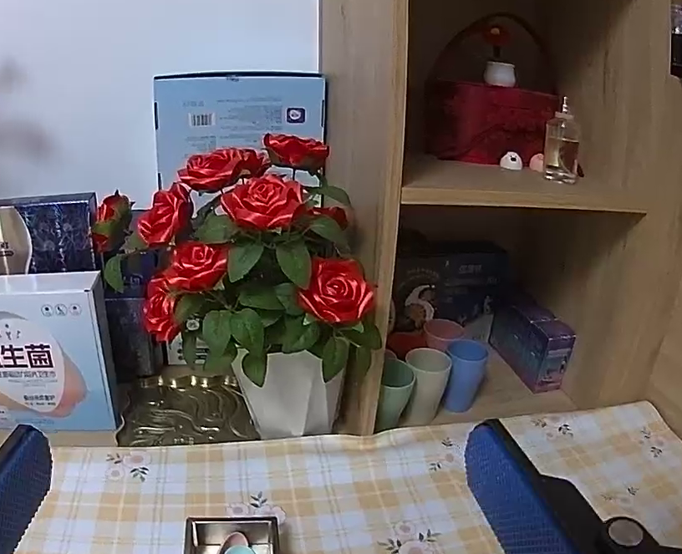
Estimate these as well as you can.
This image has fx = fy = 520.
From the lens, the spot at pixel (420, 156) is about 80.4 centimetres away.
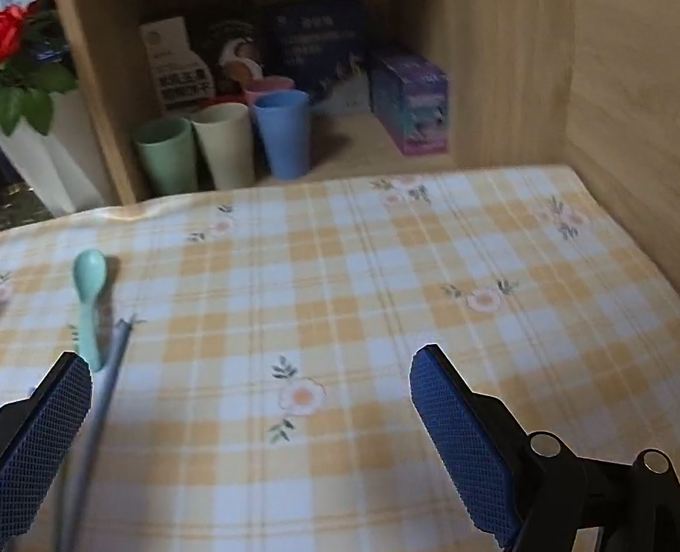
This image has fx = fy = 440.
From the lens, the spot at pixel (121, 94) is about 42.5 centimetres away.
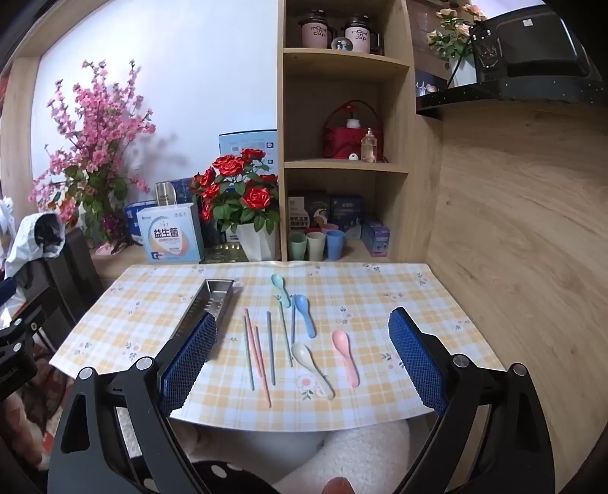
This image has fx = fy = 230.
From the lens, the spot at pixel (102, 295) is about 61.8 centimetres away.
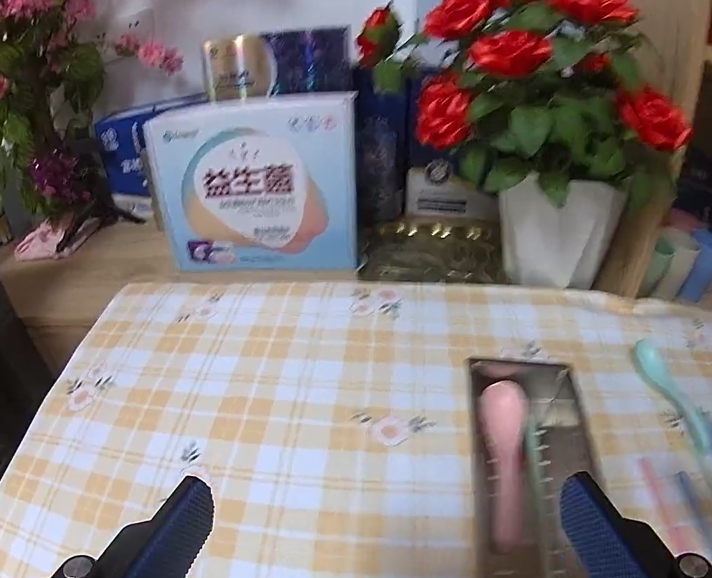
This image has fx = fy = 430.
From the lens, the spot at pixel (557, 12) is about 27.9 centimetres away.
